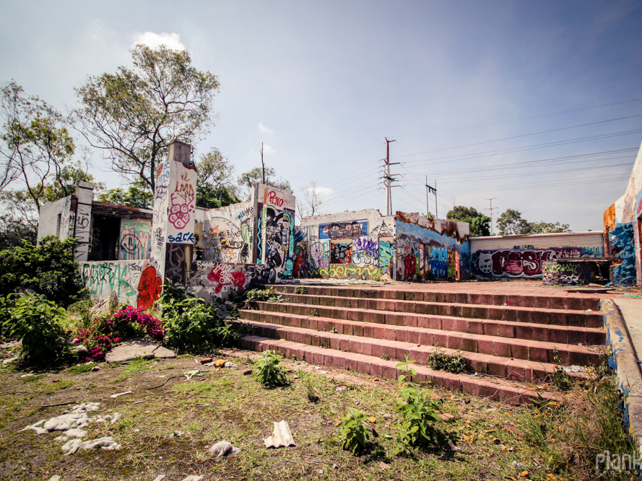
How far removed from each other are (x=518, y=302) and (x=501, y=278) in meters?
17.5

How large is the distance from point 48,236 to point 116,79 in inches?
556

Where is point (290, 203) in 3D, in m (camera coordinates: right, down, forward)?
(-1.08, -1.30, 11.03)

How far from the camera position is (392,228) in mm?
14364

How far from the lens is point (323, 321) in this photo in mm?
6140

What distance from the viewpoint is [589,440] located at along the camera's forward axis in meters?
2.27

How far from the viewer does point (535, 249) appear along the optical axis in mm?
20641

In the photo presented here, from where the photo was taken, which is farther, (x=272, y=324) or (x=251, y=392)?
(x=272, y=324)

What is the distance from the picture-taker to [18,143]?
1842cm

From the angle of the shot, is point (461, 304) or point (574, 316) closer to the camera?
point (574, 316)

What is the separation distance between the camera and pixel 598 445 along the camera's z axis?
222 cm

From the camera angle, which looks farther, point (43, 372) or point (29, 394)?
point (43, 372)

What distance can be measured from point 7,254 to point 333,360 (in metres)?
8.94

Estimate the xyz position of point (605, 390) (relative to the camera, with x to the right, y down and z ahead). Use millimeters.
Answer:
(2571, 1359, 2807)

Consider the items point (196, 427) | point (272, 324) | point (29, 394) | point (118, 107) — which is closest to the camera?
point (196, 427)

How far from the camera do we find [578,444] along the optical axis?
7.53 feet

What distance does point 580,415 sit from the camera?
2634mm

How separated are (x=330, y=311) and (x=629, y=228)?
34.0ft

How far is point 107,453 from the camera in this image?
2548 millimetres

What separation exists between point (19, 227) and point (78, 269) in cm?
1649

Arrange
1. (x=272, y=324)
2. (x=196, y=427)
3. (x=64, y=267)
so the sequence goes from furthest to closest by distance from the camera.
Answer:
(x=64, y=267) > (x=272, y=324) > (x=196, y=427)

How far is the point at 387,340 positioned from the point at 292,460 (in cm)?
300

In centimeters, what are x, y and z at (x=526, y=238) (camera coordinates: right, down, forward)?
(1390, -13, 2099)
